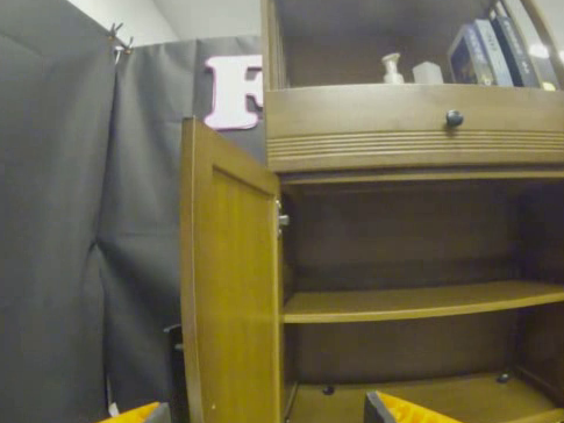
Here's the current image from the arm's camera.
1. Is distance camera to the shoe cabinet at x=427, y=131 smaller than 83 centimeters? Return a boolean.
true
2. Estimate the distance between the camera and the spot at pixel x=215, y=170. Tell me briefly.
Estimated at 35.6 centimeters.
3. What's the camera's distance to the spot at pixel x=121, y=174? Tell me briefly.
Roughly 124.9 centimeters.
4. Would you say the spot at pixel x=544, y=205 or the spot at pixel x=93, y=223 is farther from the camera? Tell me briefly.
The spot at pixel x=93, y=223 lies farther out.
